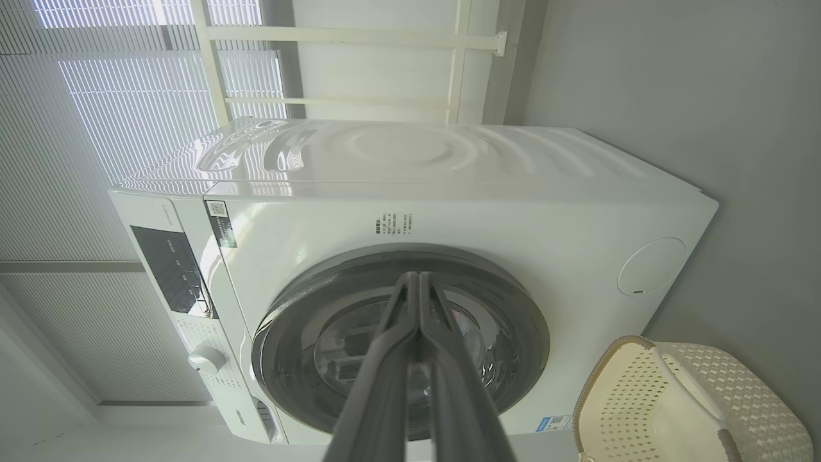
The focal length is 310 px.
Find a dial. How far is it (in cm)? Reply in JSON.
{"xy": [206, 358], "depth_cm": 49.0}
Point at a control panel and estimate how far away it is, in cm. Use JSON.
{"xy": [173, 270], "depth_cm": 42.1}
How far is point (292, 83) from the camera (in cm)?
102.7
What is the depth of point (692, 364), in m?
0.35
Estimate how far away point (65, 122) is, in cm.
102.8
